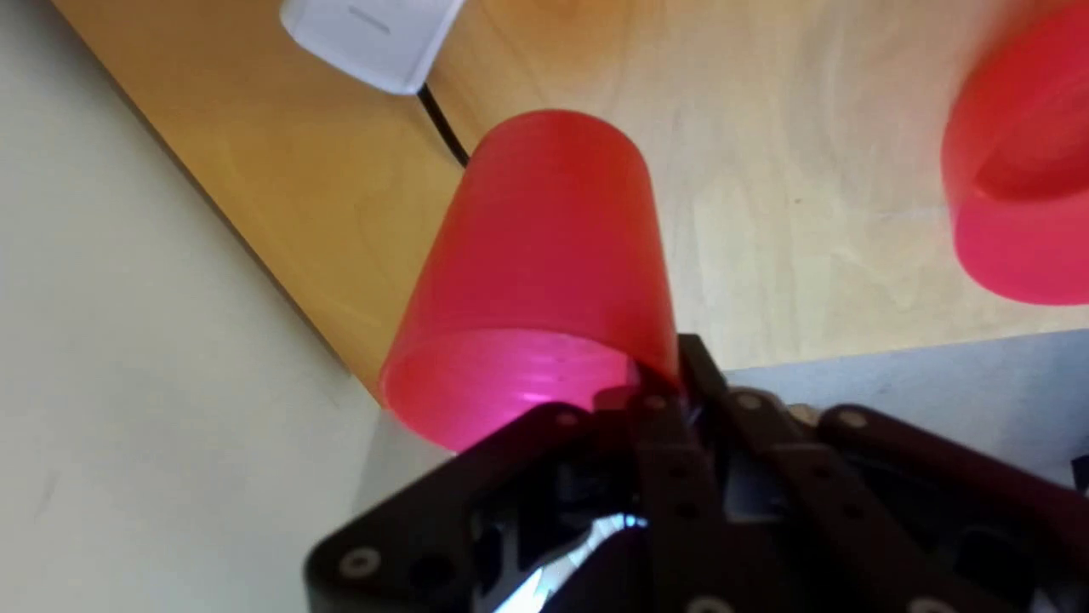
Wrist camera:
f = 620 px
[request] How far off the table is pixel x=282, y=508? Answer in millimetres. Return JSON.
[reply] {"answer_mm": 79}
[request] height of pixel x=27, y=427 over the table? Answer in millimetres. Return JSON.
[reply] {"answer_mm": 116}
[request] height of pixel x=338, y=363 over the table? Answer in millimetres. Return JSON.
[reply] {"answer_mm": 0}
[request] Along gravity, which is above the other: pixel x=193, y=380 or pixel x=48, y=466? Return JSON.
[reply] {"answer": "pixel x=48, y=466"}
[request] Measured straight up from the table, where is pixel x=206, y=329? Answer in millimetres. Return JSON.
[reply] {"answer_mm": 41}
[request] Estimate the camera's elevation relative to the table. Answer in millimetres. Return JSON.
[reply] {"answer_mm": 231}
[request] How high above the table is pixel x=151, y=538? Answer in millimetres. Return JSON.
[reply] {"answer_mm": 125}
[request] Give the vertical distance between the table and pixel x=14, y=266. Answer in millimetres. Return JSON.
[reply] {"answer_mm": 76}
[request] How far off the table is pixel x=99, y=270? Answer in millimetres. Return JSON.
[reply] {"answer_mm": 56}
